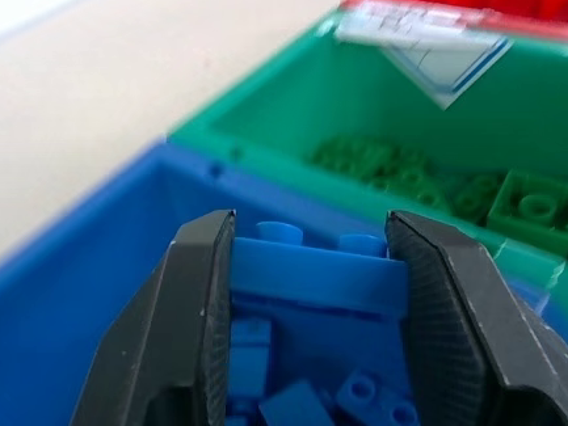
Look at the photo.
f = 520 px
Where in the image do you see a blue block, and how far from the camera (in inches)? Not visible? Then just say null.
<308, 275>, 3.5 inches
What is the depth value of pixel <429, 84>? Answer in a sentence.
The depth is 9.5 inches.
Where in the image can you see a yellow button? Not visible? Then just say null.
null
